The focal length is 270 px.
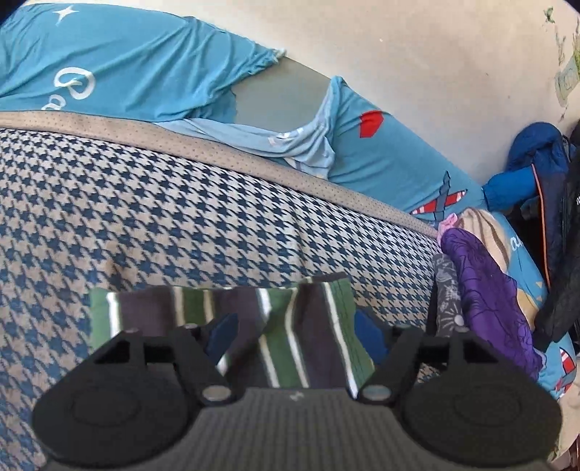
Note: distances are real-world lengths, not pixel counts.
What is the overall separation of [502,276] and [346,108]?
0.44 meters

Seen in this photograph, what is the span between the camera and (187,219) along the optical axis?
27.3 centimetres

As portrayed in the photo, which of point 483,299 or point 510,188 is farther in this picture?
point 510,188

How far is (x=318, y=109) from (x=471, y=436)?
42.7 centimetres

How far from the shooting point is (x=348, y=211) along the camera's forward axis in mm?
465

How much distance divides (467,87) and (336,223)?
1.572 feet

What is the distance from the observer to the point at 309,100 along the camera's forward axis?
368 millimetres

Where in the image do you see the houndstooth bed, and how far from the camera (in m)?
[181, 225], 0.265 m

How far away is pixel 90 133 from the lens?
254 mm

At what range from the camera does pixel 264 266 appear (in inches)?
11.52

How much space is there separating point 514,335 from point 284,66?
1.690 feet

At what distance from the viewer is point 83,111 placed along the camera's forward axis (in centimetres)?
25.0

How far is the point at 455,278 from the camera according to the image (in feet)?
1.25

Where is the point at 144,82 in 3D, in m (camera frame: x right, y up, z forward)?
(-0.204, 0.224, 0.268)

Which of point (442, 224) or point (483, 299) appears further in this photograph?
point (442, 224)

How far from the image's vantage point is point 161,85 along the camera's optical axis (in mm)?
280

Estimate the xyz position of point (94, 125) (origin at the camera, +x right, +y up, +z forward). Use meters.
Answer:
(-0.270, 0.167, 0.256)

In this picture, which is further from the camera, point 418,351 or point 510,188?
point 510,188
